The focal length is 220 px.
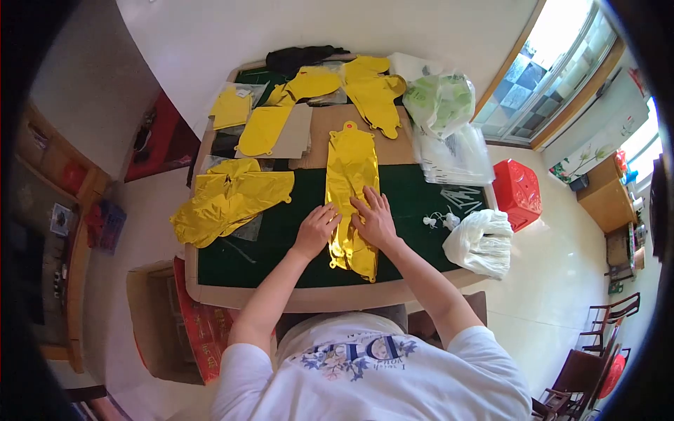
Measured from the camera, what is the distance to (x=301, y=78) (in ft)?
2.268

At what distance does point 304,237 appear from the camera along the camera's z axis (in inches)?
18.11

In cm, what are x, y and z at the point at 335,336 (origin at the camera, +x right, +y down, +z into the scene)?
(-0.6, 24.2, 35.5)

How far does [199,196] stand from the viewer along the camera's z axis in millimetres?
502

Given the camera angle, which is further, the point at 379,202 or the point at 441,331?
the point at 379,202

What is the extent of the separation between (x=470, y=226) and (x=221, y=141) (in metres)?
1.324

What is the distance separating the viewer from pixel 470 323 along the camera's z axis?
281mm

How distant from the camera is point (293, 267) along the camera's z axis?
1.428ft

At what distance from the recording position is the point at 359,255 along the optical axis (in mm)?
500

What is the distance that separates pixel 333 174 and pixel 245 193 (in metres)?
0.240

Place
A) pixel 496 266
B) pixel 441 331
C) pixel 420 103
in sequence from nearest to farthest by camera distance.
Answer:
pixel 441 331, pixel 496 266, pixel 420 103

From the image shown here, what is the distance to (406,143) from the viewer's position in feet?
2.013

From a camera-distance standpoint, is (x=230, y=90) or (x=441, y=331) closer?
(x=441, y=331)

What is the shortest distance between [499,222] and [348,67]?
2.520 ft

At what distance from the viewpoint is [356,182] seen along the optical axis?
22.21 inches

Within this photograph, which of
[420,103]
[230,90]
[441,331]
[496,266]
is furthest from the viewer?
[230,90]

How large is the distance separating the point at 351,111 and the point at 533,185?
3.699 feet

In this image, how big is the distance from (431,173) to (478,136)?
26.9 centimetres

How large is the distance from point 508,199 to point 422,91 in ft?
2.797

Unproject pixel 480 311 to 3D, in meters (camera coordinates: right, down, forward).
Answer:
(0.662, 0.485, 0.761)

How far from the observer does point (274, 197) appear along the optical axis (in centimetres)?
53.1

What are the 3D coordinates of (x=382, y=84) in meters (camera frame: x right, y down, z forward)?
(0.159, -0.452, 0.683)
